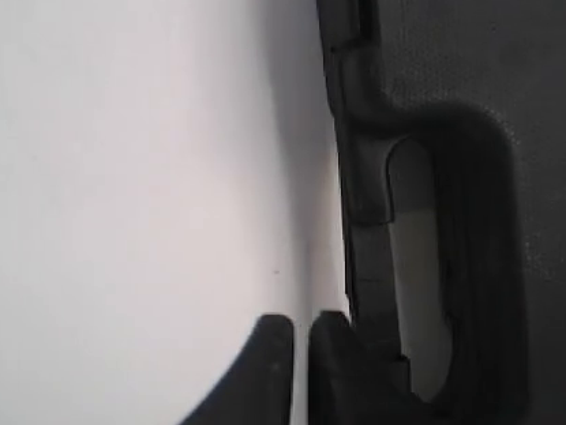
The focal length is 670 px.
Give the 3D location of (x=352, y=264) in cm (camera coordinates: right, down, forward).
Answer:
(2.3, 1.8, 22.4)

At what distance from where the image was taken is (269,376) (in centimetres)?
9.2

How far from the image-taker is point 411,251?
0.871 feet

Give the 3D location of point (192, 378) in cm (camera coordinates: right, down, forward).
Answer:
(-3.4, 6.4, 25.9)

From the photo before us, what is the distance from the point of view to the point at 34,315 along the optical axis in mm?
251

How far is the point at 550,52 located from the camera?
0.691 feet

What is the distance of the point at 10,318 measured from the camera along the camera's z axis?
0.25 meters

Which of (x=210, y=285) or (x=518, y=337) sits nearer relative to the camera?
(x=518, y=337)

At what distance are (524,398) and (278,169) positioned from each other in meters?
0.12

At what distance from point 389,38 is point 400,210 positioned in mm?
81

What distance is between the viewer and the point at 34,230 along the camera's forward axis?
0.25m

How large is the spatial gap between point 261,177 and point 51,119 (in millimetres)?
80

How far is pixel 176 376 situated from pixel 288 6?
149mm

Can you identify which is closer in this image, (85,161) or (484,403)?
(484,403)

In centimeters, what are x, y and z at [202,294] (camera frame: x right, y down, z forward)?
(-3.1, 3.2, 25.8)

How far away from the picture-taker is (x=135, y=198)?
25.4 cm

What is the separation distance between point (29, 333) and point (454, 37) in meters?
0.18

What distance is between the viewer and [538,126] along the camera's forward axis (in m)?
0.21

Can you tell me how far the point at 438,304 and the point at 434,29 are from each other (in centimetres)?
11.1

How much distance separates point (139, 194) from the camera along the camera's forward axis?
0.835 ft

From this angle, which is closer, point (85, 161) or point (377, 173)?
point (377, 173)
